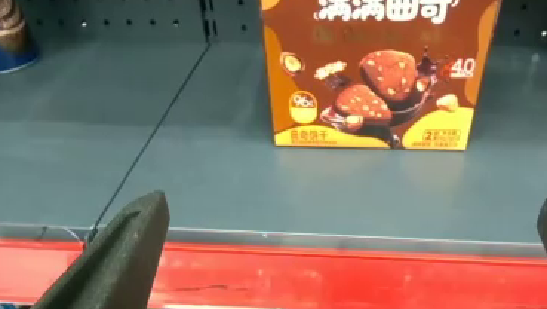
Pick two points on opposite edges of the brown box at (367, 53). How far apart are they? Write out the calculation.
Actual size ≈ 13.6 cm
Edge pixels: (266, 53), (486, 53)
Size in the image = 486 - 266 = 220 px
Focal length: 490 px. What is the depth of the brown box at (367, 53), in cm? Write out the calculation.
Depth = focal length · actual size / size in the image = 490 · 13.6 / 220 = 30.3 cm
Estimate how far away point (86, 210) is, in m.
0.301
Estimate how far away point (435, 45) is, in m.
0.293
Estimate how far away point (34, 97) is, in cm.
42.0
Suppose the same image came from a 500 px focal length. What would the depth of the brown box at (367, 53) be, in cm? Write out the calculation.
Depth = focal length · actual size / size in the image = 500 · 13.6 / 220 = 30.9 cm
